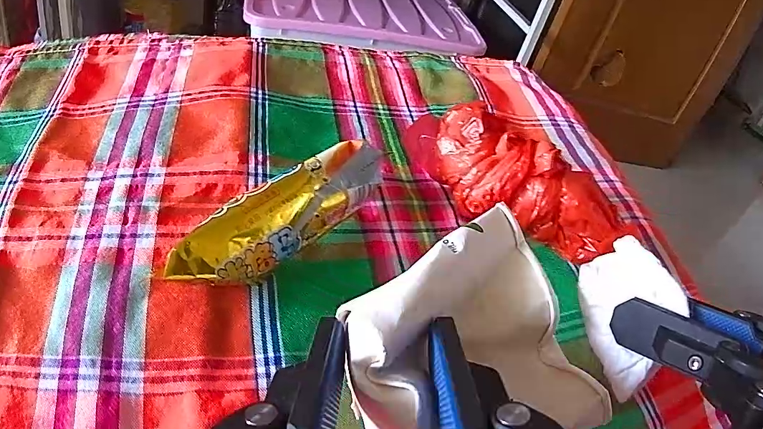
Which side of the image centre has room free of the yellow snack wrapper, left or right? Right
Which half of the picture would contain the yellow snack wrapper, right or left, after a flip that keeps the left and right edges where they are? Left
